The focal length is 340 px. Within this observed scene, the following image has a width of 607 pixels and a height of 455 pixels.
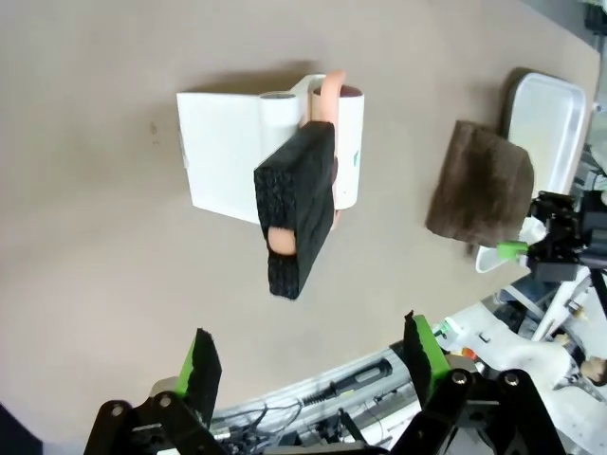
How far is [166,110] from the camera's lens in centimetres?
24.4

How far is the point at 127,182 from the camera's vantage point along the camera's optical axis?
0.259 meters

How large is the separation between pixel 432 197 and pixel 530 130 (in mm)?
252

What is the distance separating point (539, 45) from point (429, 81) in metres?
0.267

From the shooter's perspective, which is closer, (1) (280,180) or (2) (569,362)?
(1) (280,180)

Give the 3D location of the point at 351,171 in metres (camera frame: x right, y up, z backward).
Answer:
(0.034, 0.062, -0.280)

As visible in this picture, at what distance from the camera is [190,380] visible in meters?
0.109

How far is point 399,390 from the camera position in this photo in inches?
40.53

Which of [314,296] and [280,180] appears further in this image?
[314,296]

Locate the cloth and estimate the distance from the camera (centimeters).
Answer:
(479, 185), 39.9 centimeters

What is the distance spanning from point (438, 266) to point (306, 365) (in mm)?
270

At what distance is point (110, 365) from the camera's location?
1.134 feet

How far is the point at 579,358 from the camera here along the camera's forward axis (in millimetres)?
1968

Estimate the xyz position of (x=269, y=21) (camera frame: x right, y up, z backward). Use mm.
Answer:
(-33, 184, -240)

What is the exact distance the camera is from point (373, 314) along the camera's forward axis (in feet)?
1.724

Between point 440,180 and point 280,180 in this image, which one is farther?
point 440,180

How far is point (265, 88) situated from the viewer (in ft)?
0.894

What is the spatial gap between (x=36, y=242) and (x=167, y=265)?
0.134 m
